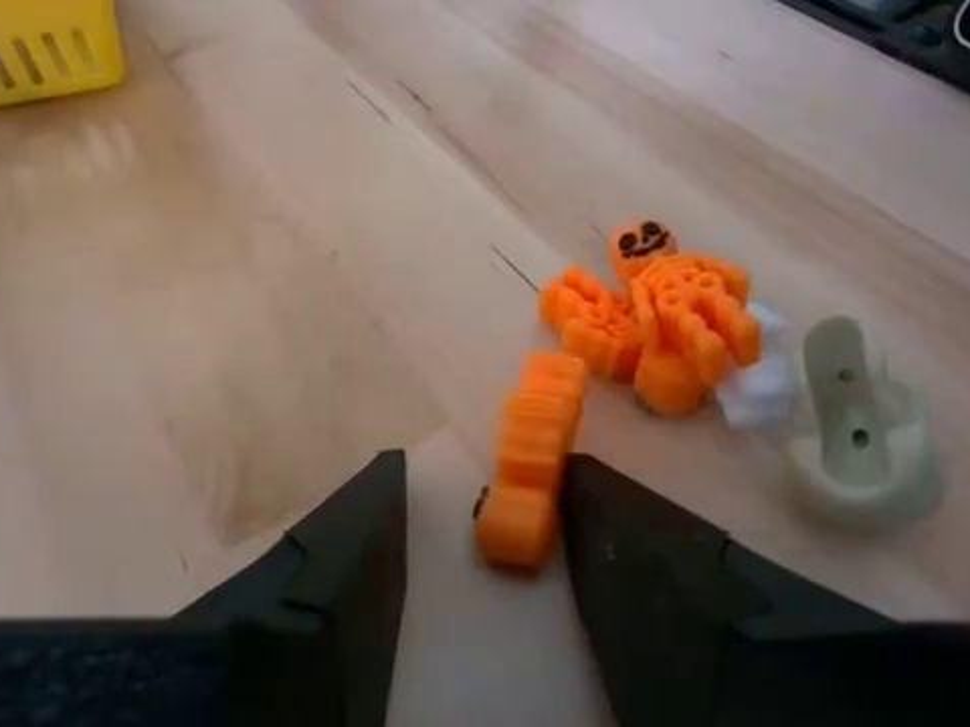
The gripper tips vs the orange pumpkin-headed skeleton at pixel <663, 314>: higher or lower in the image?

lower

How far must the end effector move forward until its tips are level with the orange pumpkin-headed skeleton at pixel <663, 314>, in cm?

0.9 centimeters

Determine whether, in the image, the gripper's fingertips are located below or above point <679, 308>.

below

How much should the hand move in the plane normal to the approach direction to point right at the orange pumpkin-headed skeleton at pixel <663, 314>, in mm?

29 millimeters to the right, 27 millimeters up

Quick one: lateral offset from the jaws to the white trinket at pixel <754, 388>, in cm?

4.3 centimeters to the right

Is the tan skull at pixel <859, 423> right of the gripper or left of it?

right

